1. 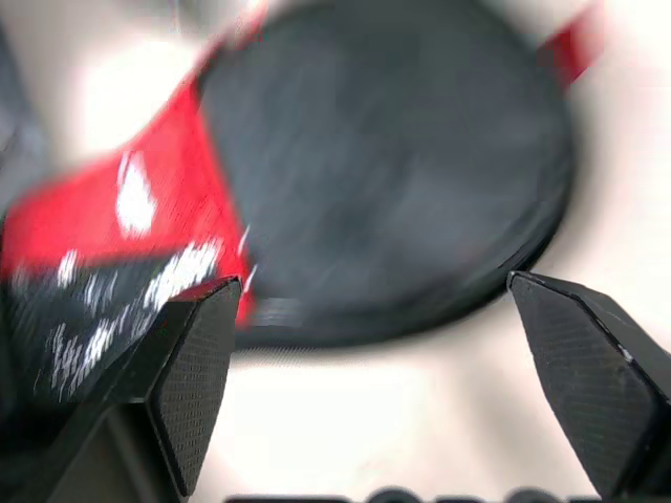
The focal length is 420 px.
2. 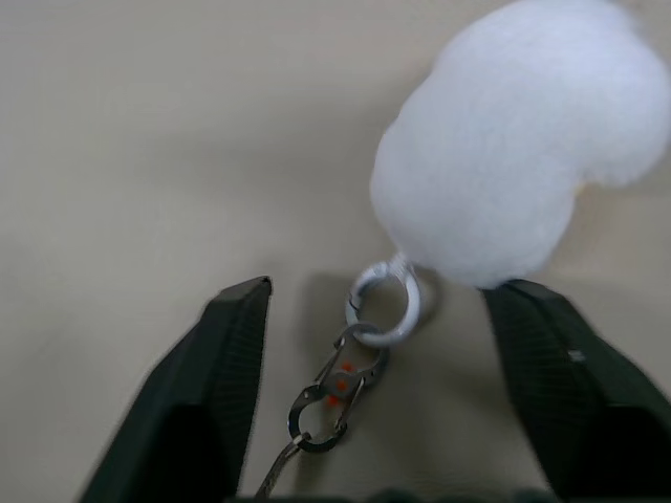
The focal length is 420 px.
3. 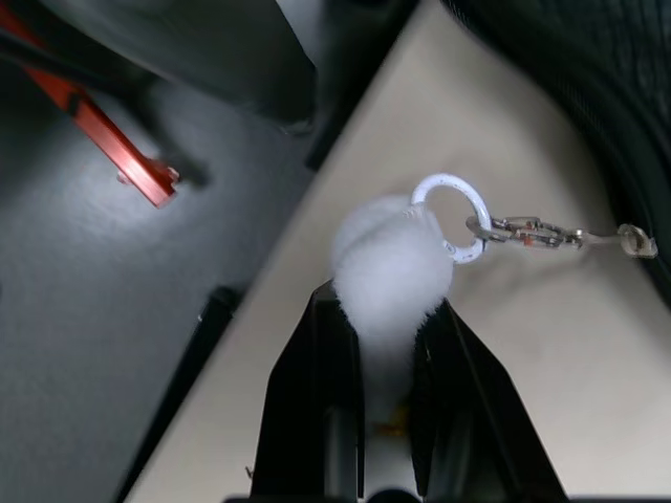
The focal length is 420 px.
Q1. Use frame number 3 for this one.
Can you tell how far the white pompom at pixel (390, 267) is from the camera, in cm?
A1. 7.1 cm

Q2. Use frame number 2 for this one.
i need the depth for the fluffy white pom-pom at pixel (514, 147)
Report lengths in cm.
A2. 8.2 cm

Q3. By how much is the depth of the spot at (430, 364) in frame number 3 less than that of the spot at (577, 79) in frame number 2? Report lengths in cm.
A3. 2.0 cm

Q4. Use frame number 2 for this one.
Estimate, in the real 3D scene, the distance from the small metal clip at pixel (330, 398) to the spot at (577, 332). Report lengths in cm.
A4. 6.0 cm

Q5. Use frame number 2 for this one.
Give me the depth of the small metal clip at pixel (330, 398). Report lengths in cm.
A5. 10.5 cm

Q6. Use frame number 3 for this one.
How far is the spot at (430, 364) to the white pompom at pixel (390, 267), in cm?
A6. 1.7 cm

